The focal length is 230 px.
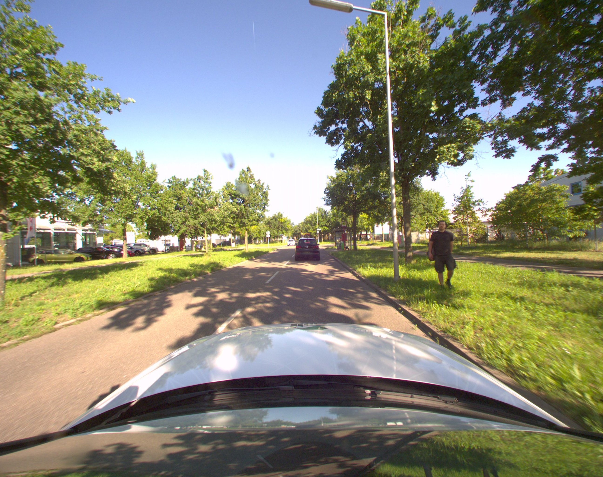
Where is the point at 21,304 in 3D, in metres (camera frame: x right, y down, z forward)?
(-7.84, 1.83, 6.23)

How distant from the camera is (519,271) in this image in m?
6.96

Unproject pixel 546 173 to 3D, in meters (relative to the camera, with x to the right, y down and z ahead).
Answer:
(29.27, -7.59, 27.48)

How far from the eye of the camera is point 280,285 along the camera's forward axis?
7.56 m

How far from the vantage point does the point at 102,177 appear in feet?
27.3

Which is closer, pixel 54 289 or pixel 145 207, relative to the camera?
pixel 54 289

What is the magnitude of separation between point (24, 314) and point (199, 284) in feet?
13.6

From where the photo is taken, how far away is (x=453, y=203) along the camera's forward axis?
1724cm

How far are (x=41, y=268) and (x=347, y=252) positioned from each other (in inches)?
903

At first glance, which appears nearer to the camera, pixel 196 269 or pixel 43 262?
pixel 196 269

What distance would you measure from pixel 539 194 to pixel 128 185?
24.3 meters

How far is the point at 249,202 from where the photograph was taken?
89.8 feet

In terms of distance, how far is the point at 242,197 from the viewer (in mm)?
26484

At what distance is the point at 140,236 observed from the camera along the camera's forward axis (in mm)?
48473

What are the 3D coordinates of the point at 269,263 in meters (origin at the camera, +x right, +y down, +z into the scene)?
(-2.48, 1.77, 15.49)

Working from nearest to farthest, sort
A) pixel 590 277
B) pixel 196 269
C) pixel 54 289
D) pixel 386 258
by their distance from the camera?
pixel 590 277
pixel 54 289
pixel 196 269
pixel 386 258

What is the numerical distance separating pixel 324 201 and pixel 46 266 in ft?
75.5

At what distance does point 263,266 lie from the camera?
1368cm

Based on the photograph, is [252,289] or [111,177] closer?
[252,289]

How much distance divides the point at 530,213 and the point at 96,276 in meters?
27.0

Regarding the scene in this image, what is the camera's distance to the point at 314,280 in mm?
8394

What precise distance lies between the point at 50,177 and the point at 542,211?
28620mm

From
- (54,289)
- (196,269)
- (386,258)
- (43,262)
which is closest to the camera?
(54,289)
